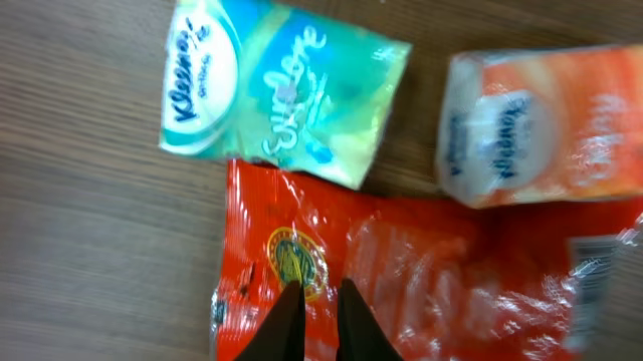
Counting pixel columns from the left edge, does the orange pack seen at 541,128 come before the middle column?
no

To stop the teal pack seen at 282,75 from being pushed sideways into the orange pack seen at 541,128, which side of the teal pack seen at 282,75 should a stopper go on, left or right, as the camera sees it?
right

